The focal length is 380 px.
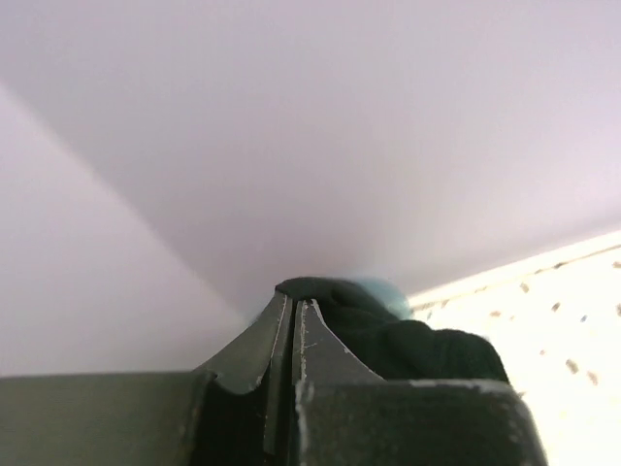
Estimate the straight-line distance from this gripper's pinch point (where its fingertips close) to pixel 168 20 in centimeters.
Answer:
23.4

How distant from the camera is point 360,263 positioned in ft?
1.72

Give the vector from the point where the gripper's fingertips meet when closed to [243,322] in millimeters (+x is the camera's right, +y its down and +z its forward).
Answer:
(-108, 111, 445)

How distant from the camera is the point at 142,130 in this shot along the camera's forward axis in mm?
329

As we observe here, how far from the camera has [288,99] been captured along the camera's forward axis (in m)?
0.32

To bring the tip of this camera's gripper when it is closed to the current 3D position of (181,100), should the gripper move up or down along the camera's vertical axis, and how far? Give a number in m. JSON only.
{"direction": "up", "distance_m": 0.137}

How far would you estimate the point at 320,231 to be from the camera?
0.46m

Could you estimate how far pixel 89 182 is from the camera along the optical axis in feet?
1.17

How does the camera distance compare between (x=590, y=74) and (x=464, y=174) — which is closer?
(x=590, y=74)

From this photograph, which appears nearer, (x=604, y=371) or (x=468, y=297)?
(x=604, y=371)

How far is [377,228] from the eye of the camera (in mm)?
474

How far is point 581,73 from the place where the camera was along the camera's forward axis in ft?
1.14

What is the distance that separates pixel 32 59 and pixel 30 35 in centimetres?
1.9

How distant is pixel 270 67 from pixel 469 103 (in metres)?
0.19

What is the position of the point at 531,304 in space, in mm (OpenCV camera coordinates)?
(310, 98, 542)

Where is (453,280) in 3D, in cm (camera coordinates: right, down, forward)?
(21.6, 6.9, 59.6)

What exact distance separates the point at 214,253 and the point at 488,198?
34.2 centimetres

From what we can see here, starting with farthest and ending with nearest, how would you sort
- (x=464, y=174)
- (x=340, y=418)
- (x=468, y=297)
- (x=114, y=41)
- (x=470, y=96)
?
(x=468, y=297) → (x=464, y=174) → (x=470, y=96) → (x=114, y=41) → (x=340, y=418)

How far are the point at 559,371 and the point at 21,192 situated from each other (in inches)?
24.84

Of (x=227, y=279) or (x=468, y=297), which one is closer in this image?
(x=227, y=279)

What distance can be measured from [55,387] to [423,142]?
0.39 meters

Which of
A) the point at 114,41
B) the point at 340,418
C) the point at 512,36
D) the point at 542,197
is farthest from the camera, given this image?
the point at 542,197

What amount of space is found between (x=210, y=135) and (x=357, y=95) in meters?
0.14

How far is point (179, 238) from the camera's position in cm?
43.2

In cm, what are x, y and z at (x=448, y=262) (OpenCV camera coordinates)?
(19.5, 3.9, 55.9)

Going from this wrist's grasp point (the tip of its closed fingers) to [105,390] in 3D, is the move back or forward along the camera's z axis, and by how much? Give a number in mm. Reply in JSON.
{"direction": "back", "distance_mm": 115}

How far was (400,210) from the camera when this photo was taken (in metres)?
0.45
